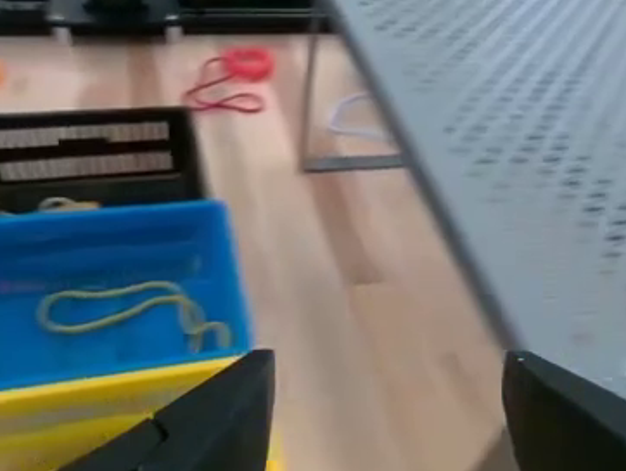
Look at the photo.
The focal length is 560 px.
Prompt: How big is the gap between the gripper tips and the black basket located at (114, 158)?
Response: 14.2in

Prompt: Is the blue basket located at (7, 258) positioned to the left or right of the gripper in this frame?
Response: left

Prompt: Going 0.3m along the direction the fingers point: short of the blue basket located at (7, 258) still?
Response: no

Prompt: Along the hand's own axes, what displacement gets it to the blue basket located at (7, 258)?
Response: 7.8in to the left, 1.9in down and 8.0in forward

